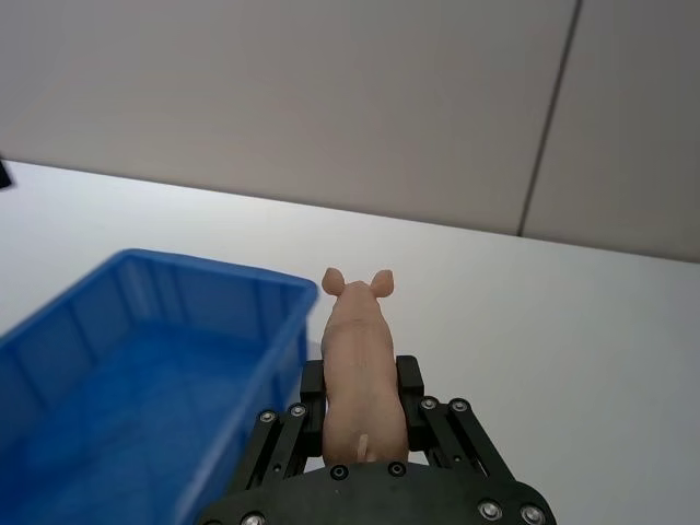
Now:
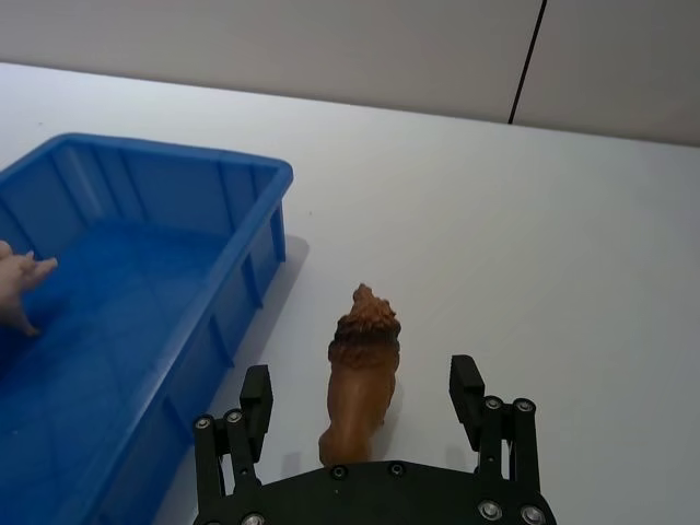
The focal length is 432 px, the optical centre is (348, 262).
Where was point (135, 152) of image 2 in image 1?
[184, 268]
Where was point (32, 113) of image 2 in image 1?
[95, 219]
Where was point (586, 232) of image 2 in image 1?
[592, 346]
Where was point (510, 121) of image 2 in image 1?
[519, 233]
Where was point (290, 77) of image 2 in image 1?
[319, 190]
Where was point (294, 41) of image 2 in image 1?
[325, 162]
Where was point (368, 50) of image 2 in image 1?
[389, 171]
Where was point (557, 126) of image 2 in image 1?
[563, 239]
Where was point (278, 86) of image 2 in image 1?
[308, 198]
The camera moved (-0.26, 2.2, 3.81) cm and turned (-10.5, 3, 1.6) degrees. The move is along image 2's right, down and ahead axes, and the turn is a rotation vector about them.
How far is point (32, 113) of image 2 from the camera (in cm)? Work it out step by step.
Match in image 1: (95, 219)
Lens distortion: small
Without the rotation = (95, 219) rotated by (10.5, -3, -1.6) degrees = (52, 142)
Parallax in y = 142 - 113 = 29 px
Pixels from centre = 142 - 262 = -120 px
Depth = (focal length × move down - pixels from centre × move ahead) / parallax = (432 × 2.2 - (-120) × 3.81) / 29 = (950.4 - (-457.2)) / 29 = 1407.6 / 29 = 48.5 cm
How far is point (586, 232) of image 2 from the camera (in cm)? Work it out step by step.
Match in image 1: (592, 346)
Lens distortion: small
Without the rotation = (592, 346) rotated by (10.5, -3, -1.6) degrees = (560, 258)
Parallax in x = 560 - 586 = -26 px
Pixels from centre = 560 - 348 = 212 px
Depth = (focal length × move right - pixels from centre × move ahead) / parallax = (432 × (-0.26) - 212 × 3.81) / (-26) = (-112.32 - 807.72) / (-26) = -920.04 / (-26) = 35.4 cm
